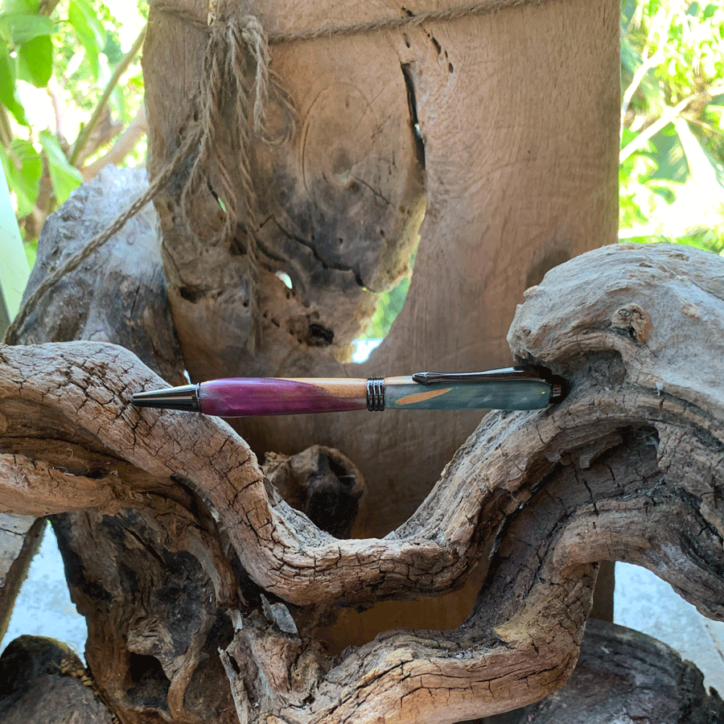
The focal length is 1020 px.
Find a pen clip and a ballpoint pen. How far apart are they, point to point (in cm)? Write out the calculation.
Pen clip: at (500, 376), depth: about 32.9 cm
Ballpoint pen: at (364, 392), depth: about 33.4 cm
Gap across the image: about 4.4 cm
Depth gap = 33.4 - 32.9 = 0.5 cm
Distance = sqrt(gap across the image^2 + depth gap^2) = sqrt(4.4^2 + 0.5^2) = 4.4 cm
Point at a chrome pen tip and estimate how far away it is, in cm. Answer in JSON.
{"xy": [170, 398], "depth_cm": 32.9}
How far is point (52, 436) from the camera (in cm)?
34.3
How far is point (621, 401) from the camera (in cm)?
31.4
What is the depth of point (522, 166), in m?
0.41
